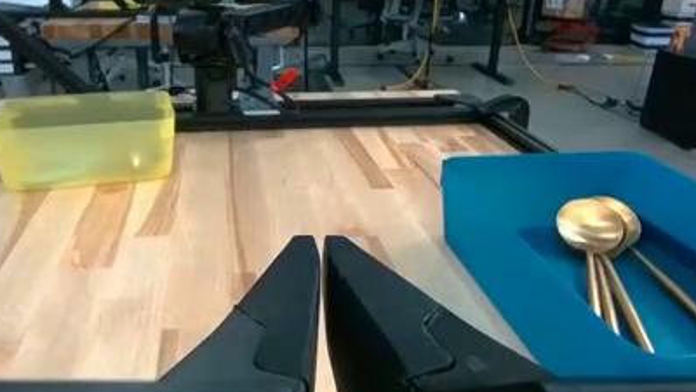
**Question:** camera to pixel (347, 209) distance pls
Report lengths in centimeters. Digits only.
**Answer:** 47.3

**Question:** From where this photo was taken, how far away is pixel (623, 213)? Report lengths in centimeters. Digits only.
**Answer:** 47.5

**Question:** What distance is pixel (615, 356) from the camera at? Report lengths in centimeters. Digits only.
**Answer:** 29.0

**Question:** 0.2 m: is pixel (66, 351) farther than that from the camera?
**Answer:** yes

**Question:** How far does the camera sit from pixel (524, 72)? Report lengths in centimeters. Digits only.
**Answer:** 374.3

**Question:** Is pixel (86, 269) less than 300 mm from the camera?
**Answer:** no

